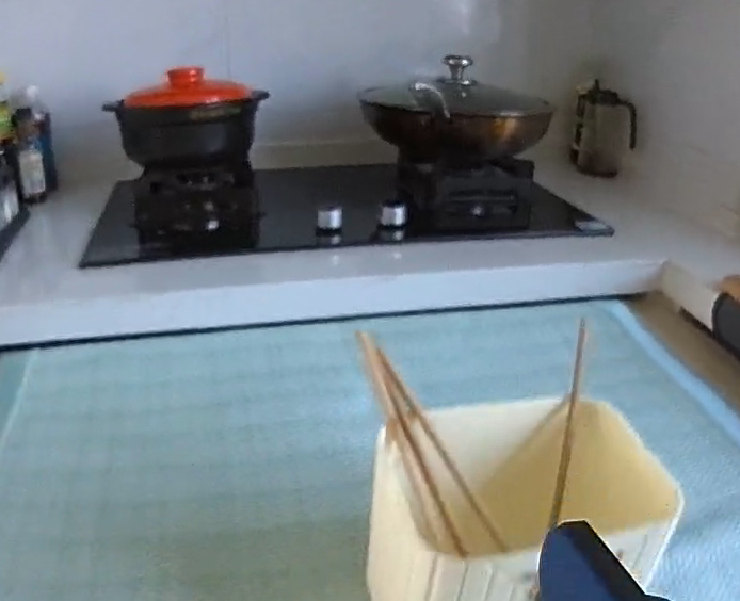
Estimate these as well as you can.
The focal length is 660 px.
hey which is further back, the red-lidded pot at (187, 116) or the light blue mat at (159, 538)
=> The red-lidded pot
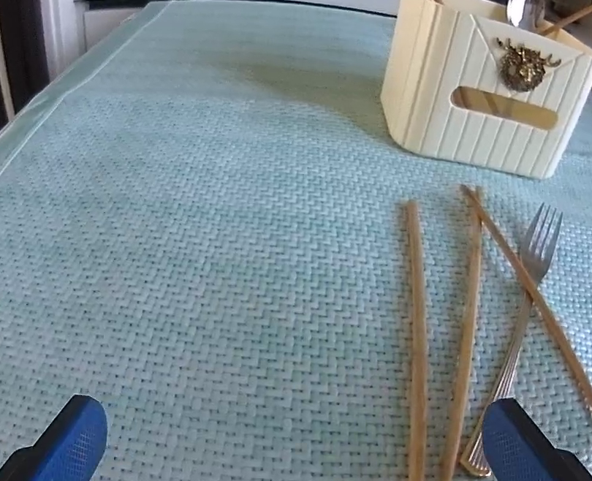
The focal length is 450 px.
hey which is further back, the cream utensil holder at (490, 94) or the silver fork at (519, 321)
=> The cream utensil holder
